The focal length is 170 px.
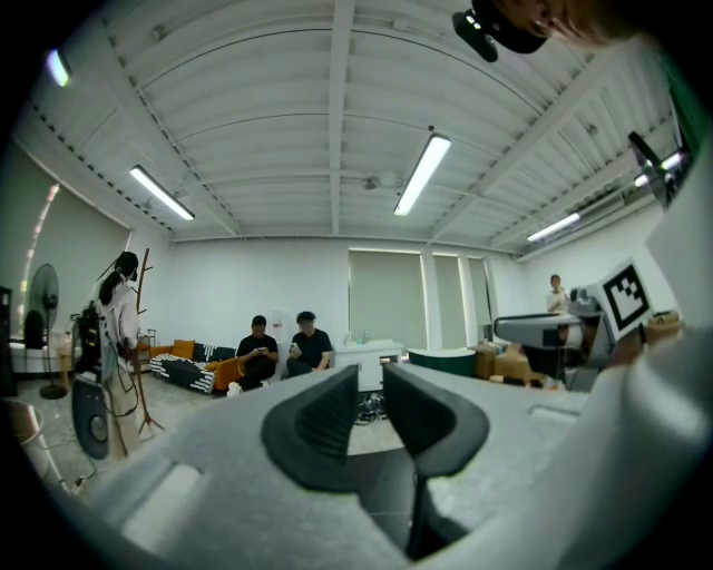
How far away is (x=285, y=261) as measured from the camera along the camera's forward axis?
2.88 m

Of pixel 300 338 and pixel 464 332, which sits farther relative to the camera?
pixel 464 332

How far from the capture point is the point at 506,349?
2.43 metres

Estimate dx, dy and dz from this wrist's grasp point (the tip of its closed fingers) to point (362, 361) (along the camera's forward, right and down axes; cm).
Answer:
(209.1, -5.1, 106.7)

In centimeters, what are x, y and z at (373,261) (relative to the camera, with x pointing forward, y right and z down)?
(322.5, 15.5, -38.0)

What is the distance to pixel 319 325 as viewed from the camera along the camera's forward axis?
2751 millimetres

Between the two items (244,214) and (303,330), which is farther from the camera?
(244,214)

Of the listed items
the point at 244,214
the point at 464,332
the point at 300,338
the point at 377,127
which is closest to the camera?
the point at 377,127

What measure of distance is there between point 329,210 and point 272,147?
128.6 cm

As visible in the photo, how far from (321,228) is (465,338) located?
3.65 meters

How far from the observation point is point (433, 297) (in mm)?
3225

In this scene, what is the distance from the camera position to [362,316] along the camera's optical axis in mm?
2955

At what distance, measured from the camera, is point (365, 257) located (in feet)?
10.53

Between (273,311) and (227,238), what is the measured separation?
1.85m

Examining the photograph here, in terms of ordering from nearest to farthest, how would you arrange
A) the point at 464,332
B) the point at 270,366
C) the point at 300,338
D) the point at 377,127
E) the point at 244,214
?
the point at 377,127, the point at 270,366, the point at 300,338, the point at 244,214, the point at 464,332

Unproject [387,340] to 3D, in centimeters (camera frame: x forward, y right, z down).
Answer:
(288.5, 38.0, 106.0)

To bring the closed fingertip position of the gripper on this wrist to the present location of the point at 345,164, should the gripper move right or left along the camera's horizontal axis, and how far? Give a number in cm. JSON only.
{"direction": "left", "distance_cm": 23.5}

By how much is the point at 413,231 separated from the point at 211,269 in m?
4.00

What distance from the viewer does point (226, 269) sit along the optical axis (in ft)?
8.57

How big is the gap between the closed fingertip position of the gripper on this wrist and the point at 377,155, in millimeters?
2059

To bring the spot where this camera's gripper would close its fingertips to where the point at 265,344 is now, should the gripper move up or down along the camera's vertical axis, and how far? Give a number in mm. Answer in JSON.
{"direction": "down", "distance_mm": 780}

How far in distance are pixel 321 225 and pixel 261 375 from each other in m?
2.47

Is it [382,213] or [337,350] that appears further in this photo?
[382,213]

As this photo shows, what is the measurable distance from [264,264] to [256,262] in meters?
0.16

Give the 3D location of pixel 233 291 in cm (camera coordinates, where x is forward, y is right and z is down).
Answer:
(256.3, -237.0, 18.8)

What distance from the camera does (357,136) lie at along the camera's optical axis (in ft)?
4.43

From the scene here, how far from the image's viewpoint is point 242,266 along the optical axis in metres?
2.69
